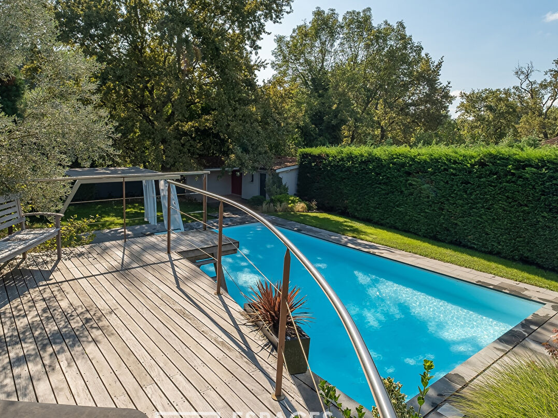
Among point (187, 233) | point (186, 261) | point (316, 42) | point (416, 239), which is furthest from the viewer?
point (316, 42)

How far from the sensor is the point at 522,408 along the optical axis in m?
2.68

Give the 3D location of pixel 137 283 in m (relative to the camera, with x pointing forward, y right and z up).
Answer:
(4.58, -1.82, -0.95)

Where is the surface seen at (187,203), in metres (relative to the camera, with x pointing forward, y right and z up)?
(17.66, -4.54, 0.29)

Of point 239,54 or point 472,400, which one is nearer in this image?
point 472,400

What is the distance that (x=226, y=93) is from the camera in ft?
50.8

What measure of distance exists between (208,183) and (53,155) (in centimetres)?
1353

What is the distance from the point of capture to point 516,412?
2693mm

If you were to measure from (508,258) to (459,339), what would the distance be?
14.6ft

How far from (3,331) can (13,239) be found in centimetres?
189

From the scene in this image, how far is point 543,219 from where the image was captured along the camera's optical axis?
934cm

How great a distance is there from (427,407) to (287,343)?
1976mm

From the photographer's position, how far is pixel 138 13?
1447 centimetres

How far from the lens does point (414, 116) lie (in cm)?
2813

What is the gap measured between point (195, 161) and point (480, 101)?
21538 mm

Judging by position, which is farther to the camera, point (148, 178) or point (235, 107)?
point (235, 107)

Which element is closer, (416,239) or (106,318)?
(106,318)

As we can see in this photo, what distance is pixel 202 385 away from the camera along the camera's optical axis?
2738 millimetres

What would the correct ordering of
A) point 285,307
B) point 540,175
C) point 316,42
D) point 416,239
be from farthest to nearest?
point 316,42 → point 416,239 → point 540,175 → point 285,307

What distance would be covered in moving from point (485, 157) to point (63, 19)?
50.5ft

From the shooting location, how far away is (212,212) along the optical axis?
15646mm

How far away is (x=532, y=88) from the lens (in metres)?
25.4

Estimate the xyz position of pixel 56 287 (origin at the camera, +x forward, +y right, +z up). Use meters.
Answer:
(4.42, -2.79, -0.97)
